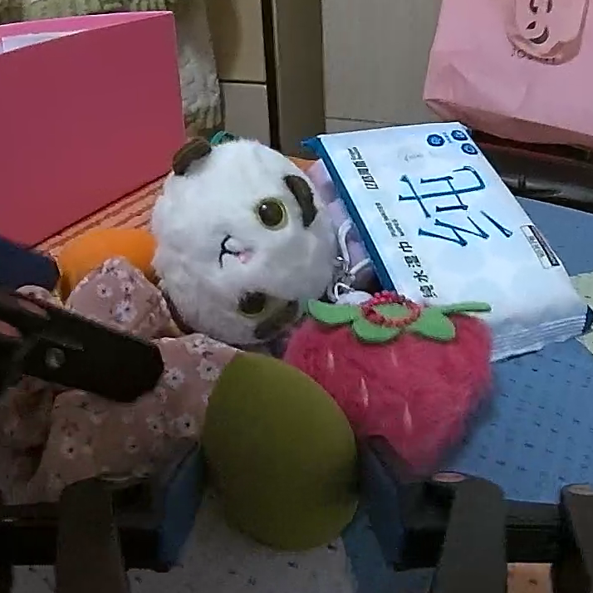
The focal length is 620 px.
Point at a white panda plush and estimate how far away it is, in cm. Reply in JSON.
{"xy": [243, 245], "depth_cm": 20.5}
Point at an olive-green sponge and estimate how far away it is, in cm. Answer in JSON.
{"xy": [281, 461], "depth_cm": 13.1}
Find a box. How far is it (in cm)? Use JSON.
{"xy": [15, 129], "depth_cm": 29.2}
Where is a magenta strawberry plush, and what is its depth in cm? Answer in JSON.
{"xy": [393, 374], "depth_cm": 16.6}
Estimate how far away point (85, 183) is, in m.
0.35
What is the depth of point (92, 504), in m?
0.09
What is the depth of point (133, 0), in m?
1.03
